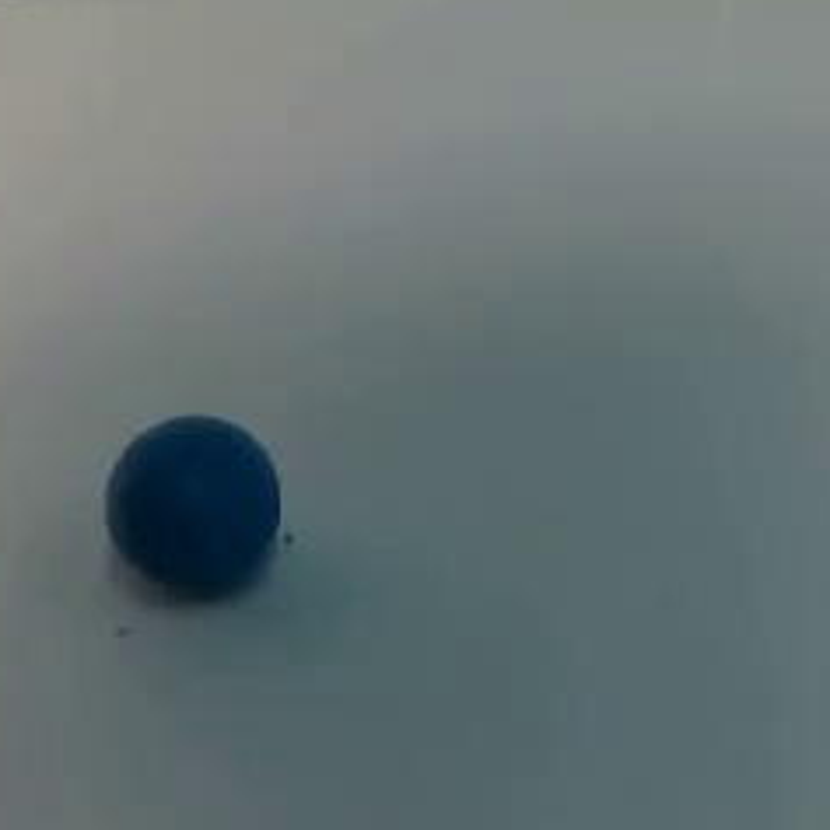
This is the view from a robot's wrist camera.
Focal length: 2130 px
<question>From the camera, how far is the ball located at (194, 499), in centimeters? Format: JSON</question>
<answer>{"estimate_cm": 50.8}</answer>
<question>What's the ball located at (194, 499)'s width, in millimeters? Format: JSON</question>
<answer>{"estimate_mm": 42}</answer>
